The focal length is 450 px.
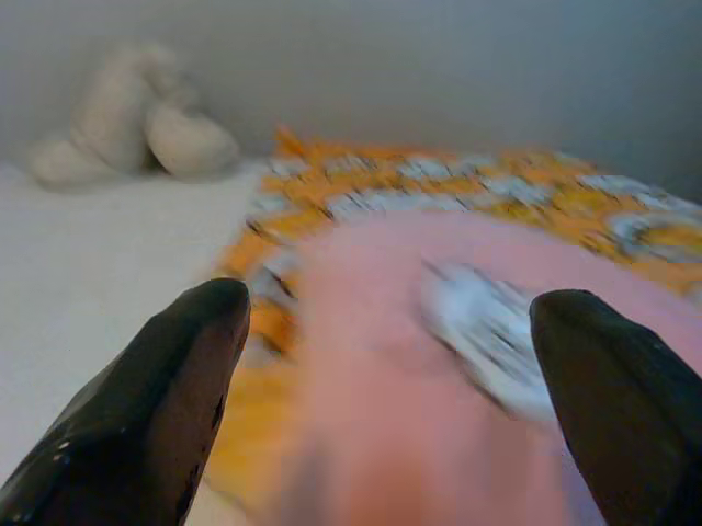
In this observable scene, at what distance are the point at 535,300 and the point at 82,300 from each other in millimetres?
588

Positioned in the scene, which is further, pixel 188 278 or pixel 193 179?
pixel 193 179

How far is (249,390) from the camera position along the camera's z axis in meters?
0.34

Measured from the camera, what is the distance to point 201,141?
1.01 m

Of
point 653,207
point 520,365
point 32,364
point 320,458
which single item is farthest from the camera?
point 653,207

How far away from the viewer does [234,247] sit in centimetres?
67.2

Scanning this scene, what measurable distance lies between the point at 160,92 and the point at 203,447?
3.619ft

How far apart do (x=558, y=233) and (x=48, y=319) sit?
700 millimetres

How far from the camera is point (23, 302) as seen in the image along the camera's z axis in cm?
55.0

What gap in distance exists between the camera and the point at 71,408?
6.2 cm

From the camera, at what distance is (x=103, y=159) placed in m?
1.01

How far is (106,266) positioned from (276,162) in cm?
58.8

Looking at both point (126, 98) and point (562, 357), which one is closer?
point (562, 357)

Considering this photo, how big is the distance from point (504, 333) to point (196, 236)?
64.1cm

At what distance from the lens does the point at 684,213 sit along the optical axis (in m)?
0.76

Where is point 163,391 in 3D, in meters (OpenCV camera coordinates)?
(-0.027, 0.018, 0.063)

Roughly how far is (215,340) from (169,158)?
105.1cm

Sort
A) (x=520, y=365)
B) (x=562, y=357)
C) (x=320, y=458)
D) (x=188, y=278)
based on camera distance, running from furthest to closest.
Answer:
(x=188, y=278) > (x=320, y=458) > (x=520, y=365) > (x=562, y=357)

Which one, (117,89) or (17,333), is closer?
(17,333)

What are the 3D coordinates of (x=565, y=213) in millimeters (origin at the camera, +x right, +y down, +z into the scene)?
(364, -89, 784)

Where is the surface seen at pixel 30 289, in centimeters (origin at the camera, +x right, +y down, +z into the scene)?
(-42.5, 3.3, 58.0)

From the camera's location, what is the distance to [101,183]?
101.1 cm

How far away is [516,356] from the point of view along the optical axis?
161mm
